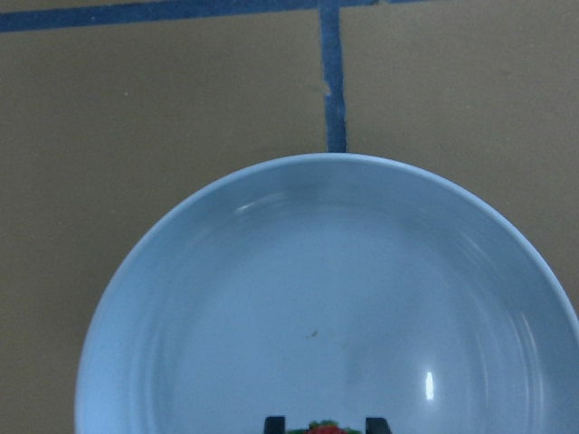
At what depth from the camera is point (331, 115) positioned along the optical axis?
0.633 feet

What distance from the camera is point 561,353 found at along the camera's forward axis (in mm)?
164

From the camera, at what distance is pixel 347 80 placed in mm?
194

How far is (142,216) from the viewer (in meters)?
0.19

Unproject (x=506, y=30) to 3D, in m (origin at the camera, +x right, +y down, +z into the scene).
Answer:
(0.099, -0.086, 0.192)

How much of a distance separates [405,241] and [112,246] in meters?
0.13

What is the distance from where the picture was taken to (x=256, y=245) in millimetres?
184

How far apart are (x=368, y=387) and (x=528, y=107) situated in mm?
145

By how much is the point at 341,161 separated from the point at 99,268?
120 millimetres

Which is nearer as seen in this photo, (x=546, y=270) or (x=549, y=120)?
(x=546, y=270)

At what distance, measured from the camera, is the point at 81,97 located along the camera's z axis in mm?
198

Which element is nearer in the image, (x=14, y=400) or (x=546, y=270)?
(x=546, y=270)

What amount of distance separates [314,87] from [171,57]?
0.227ft

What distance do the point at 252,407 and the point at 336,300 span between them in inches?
2.32

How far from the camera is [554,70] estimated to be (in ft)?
0.62

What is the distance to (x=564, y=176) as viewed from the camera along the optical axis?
187mm

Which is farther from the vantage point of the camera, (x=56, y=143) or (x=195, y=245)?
(x=56, y=143)

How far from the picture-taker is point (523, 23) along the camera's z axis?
19.2cm

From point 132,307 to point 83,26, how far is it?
13.7cm

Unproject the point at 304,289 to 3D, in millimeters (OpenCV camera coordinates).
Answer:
(6, 33, 185)

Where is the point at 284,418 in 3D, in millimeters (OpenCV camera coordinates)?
(-3, 86, 178)
